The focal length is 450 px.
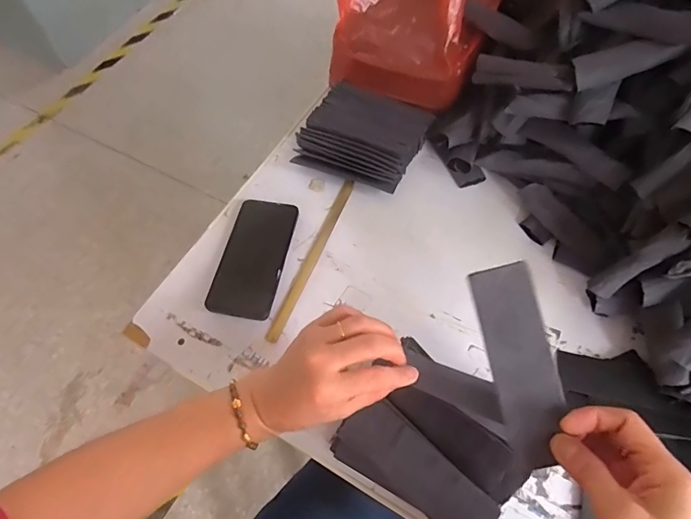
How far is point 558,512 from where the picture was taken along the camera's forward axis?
1.410 ft

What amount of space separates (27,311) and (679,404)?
1.701 meters

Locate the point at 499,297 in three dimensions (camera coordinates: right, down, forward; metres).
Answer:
(0.114, 0.028, 0.333)

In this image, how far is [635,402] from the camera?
460mm

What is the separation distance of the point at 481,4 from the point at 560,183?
0.267 meters

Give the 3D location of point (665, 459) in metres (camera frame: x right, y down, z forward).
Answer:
(0.202, 0.126, 0.282)

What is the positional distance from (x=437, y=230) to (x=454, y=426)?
26.2 centimetres

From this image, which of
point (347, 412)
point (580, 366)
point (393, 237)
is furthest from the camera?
point (393, 237)

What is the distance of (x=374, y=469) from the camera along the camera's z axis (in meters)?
0.421

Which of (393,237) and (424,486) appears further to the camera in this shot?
(393,237)

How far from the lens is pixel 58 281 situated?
1487 mm

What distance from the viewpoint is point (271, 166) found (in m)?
0.645

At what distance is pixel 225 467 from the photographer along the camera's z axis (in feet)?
3.869

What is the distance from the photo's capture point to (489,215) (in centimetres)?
59.9

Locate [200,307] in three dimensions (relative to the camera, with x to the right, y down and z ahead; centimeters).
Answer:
(-17.3, 5.7, 53.5)

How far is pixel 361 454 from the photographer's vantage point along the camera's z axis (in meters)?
0.423

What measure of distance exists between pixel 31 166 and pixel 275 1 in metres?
1.439

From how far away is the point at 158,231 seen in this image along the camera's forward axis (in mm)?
1762

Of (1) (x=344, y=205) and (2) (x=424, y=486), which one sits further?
(1) (x=344, y=205)

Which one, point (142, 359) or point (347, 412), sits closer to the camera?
point (347, 412)

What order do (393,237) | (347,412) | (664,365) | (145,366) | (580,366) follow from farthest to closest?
(145,366), (393,237), (580,366), (664,365), (347,412)

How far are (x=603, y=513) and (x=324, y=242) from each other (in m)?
0.398

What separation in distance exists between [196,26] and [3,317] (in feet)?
4.985
